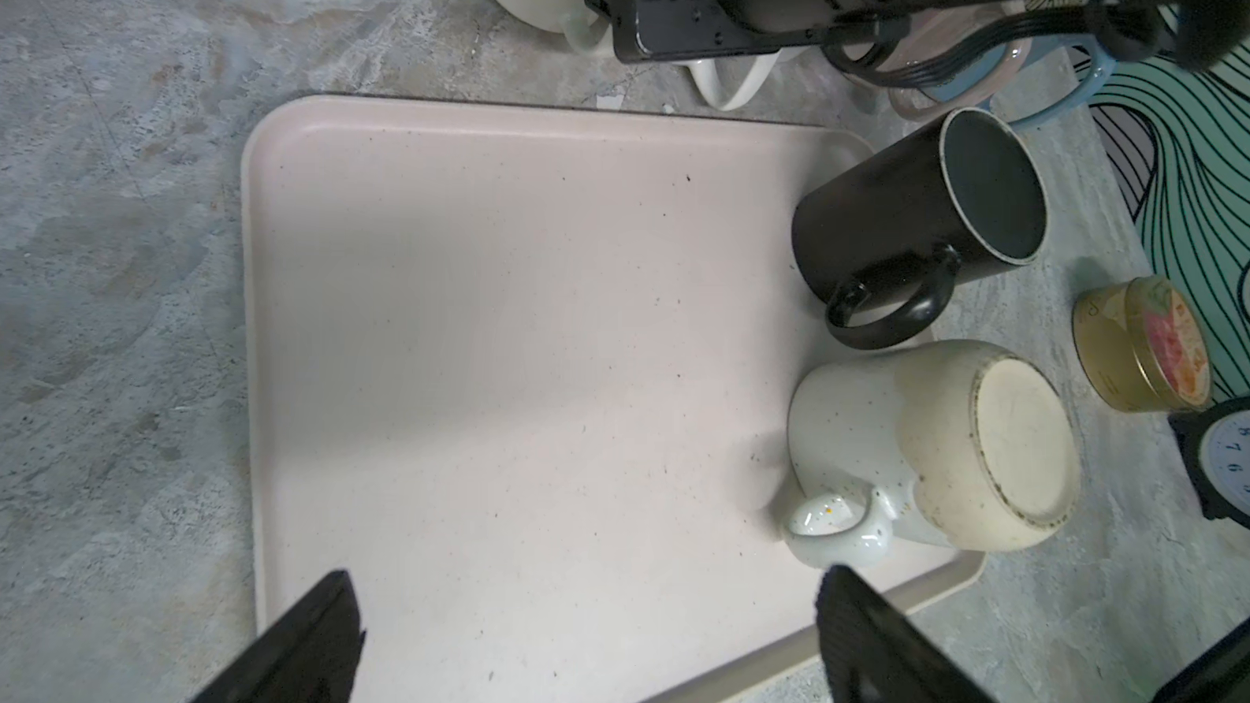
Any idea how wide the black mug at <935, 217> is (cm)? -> 7.6
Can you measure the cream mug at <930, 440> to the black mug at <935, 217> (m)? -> 0.098
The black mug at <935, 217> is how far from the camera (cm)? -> 25.1
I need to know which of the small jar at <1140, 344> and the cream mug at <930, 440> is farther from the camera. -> small jar
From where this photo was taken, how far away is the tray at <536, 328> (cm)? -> 25.3
